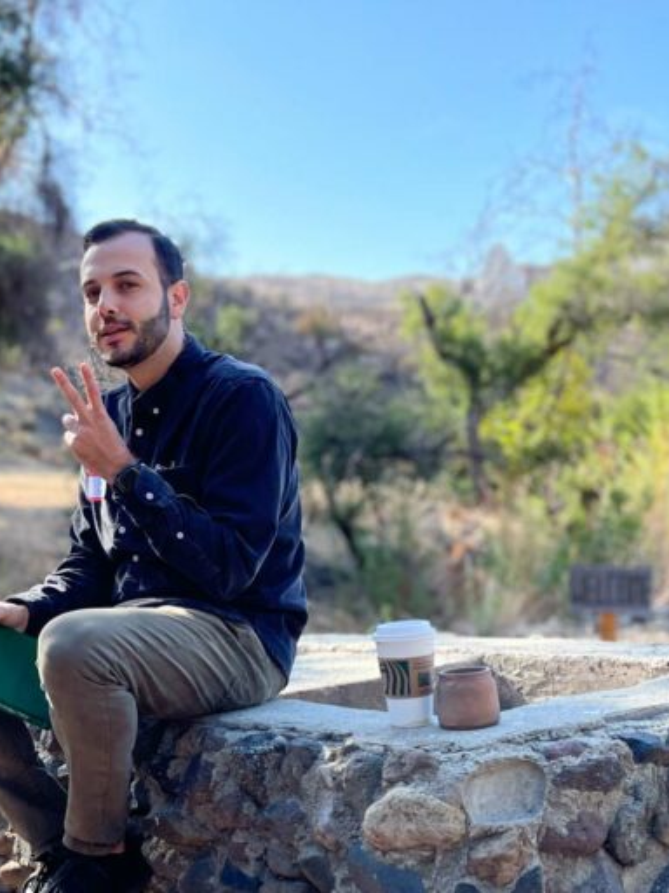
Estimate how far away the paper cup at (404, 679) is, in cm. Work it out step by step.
Edges: (403, 620), (409, 727)
Actual size ≈ 22.4 cm
Apparent size = √((409 − 403)² + (727 − 620)²) = 107 px
Focal length ≈ 1440 px
Depth = focal length × actual size / apparent size = 1440 × 22.4 / 107 = 301.5 cm
